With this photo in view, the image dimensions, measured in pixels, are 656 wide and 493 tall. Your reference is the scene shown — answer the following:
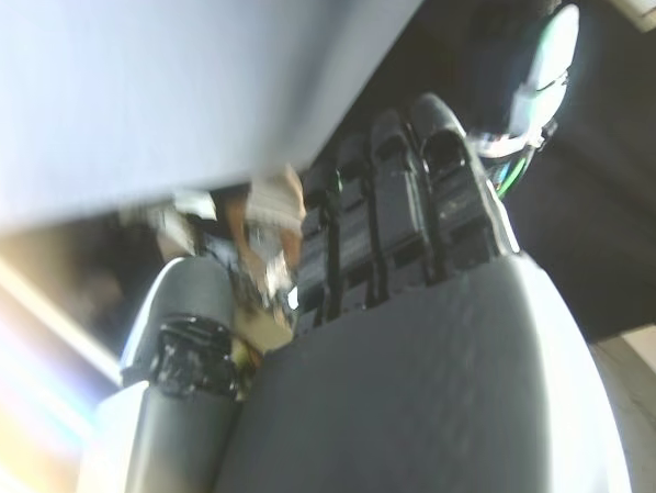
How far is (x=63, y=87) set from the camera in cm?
22.5

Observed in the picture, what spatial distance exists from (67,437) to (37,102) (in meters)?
0.39

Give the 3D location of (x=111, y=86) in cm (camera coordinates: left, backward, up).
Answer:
(14.4, -25.4, 10.7)

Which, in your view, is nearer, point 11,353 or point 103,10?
point 103,10

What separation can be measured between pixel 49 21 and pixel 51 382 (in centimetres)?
41.8

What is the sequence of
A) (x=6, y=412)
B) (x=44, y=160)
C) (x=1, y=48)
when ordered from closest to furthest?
1. (x=1, y=48)
2. (x=44, y=160)
3. (x=6, y=412)

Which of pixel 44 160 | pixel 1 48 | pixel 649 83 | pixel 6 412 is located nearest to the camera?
pixel 1 48

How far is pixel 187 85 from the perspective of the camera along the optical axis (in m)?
0.32

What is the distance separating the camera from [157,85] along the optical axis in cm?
29.0

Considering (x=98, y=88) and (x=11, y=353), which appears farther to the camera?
(x=11, y=353)

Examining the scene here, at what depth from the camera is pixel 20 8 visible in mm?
177

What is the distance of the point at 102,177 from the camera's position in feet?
1.02

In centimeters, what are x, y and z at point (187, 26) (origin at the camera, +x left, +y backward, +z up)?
(10.1, -27.2, 15.8)

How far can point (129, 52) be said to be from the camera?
247 mm

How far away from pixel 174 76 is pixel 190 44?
1.07 inches

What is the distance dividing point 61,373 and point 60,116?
361 millimetres

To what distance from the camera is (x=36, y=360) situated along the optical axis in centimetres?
44.3

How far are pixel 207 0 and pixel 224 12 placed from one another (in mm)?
23

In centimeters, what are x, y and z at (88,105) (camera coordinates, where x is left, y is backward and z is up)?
(15.7, -24.9, 9.2)

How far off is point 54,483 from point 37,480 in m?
0.02

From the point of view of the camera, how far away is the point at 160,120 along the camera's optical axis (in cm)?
32.3

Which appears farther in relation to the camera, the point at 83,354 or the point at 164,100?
the point at 83,354

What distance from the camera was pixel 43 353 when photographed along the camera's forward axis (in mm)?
453
